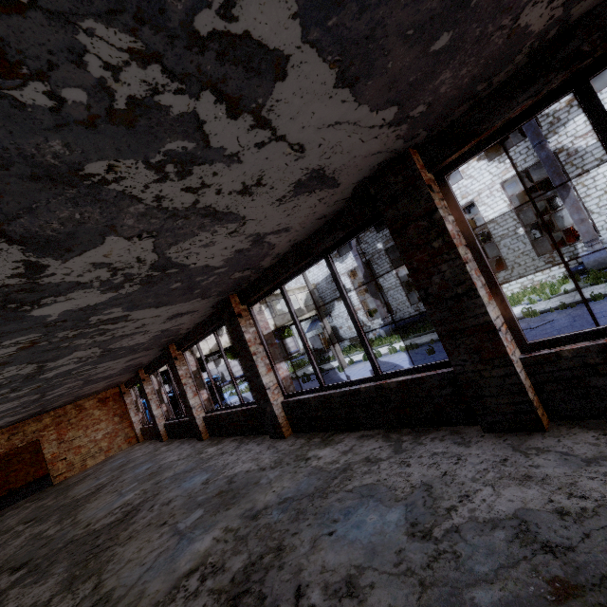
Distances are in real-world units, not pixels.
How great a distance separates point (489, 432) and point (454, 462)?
59cm

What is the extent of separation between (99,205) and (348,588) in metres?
3.27

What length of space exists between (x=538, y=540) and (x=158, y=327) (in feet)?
22.3

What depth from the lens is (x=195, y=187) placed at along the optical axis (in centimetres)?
242

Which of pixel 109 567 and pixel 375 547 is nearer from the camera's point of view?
pixel 375 547

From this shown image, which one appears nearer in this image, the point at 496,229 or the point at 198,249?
the point at 198,249

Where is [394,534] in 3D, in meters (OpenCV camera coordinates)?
(0.75, 1.90, 2.50)

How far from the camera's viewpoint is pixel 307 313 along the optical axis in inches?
1167

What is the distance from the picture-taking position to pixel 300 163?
106 inches

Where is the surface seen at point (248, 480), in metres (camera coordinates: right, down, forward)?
(-0.89, 2.85, 4.89)

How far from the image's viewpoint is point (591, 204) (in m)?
16.3

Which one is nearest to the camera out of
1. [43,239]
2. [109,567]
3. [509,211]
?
[43,239]

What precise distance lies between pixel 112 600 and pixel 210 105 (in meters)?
4.78

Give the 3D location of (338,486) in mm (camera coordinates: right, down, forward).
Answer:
(409, 2160, 3590)

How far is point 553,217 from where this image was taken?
31.4 m

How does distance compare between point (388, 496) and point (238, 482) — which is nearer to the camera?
point (388, 496)

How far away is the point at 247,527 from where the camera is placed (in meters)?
3.53

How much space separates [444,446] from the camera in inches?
137

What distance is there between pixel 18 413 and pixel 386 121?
1448 cm

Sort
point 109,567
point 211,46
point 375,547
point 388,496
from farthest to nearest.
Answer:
1. point 109,567
2. point 388,496
3. point 375,547
4. point 211,46

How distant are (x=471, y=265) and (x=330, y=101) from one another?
222cm

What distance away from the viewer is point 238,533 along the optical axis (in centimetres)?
348

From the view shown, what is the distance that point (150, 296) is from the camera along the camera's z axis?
4.49 meters
